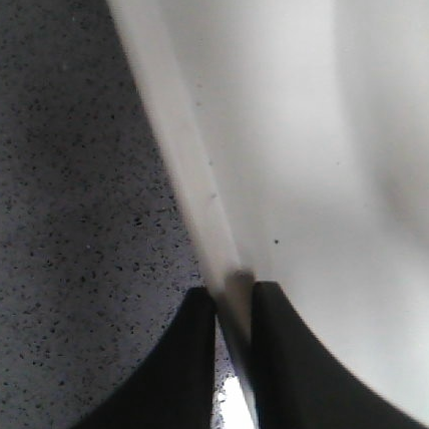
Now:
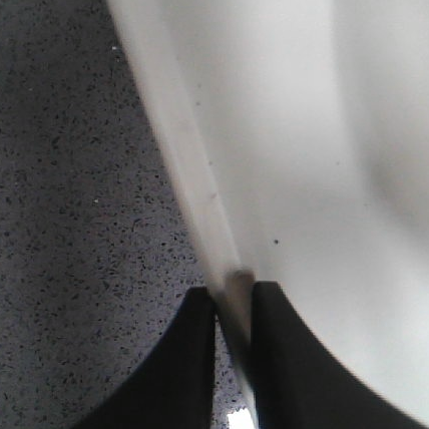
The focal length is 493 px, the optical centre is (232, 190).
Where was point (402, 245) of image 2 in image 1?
out of view
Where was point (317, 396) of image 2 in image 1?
on the gripper
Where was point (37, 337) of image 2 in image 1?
[4, 64]
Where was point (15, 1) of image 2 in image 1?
out of view
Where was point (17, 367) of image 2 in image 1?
out of view
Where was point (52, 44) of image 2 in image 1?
out of view
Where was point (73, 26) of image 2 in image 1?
out of view
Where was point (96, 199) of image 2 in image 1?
out of view
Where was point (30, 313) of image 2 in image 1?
out of view
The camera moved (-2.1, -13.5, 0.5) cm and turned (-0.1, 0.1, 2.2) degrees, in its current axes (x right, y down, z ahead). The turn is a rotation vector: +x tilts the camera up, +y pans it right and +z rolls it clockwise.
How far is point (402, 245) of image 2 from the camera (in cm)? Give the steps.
In image 1: out of view, so can't triangulate
Estimated depth ≈ 13.9 cm
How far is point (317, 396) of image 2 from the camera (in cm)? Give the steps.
In image 1: it moves with the camera, so can't triangulate
Estimated depth ≈ 7.3 cm
